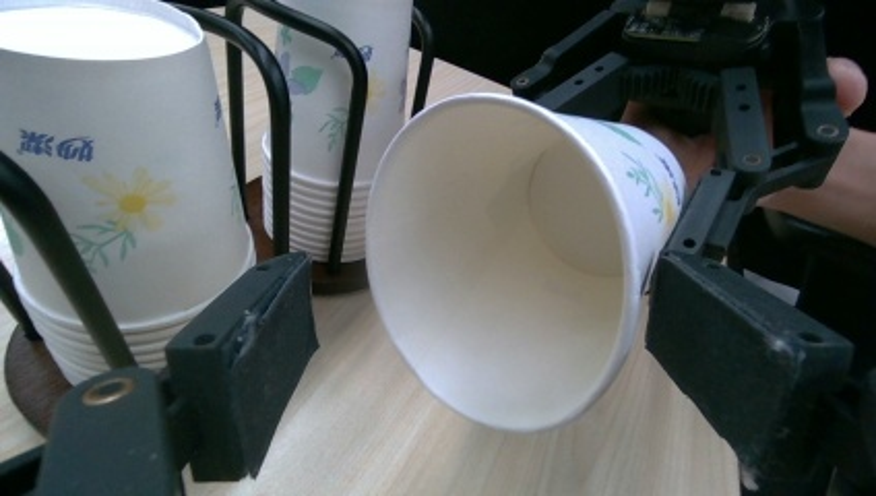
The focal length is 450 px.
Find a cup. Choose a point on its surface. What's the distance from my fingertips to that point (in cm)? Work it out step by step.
Where the fingertips would meet: at (476, 278), depth ~ 11.4 cm
Cup: at (523, 205), depth ~ 15.0 cm
Ahead = object depth - fingertip depth = 15.0 - 11.4 = 3.6 cm
Right of the fingertips ~ 1.9 cm
Down from the fingertips ~ -2.2 cm
Distance = sqrt(ahead**2 + right**2 + down**2) = sqrt(3.6**2 + 1.9**2 + (-2.2)**2) = 4.6 cm
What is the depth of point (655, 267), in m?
0.091
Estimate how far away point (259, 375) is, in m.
0.070
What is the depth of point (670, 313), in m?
0.085
